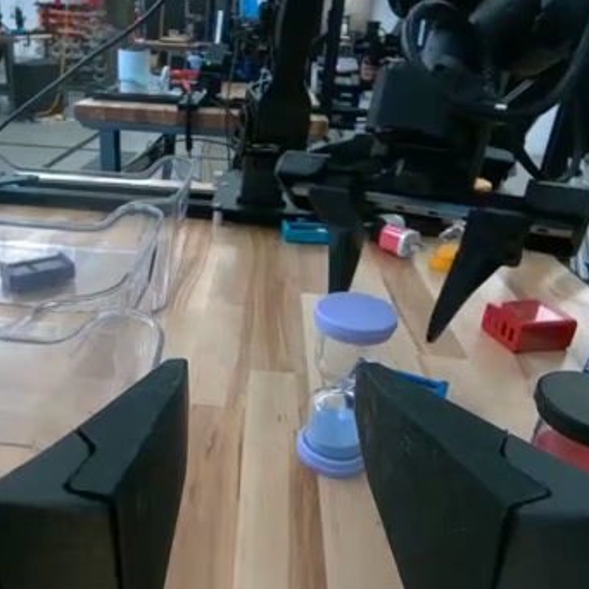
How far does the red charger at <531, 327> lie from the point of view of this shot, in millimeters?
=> 442 millimeters.
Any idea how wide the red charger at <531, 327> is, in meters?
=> 0.043 meters.
